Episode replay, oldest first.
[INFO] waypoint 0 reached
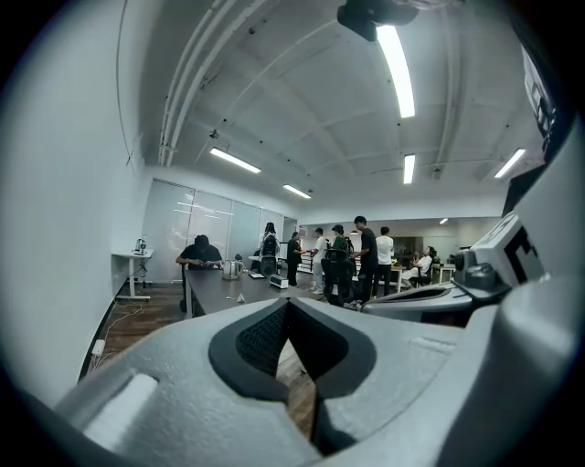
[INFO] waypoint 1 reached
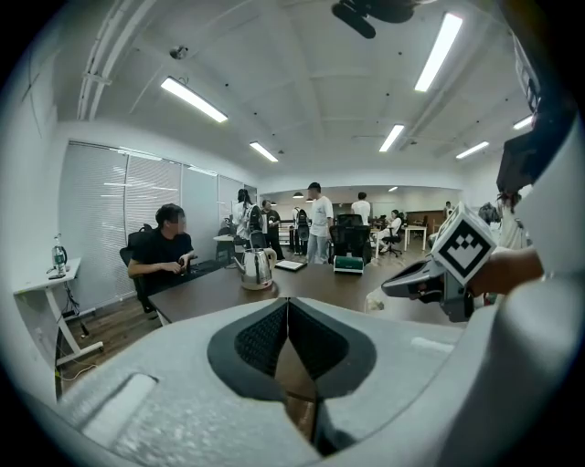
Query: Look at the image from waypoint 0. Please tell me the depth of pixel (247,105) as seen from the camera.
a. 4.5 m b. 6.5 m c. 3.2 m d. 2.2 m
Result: d
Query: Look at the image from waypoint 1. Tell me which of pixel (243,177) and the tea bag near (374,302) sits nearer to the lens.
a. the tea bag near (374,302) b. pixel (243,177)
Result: a
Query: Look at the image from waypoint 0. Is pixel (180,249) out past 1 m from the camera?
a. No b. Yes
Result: b
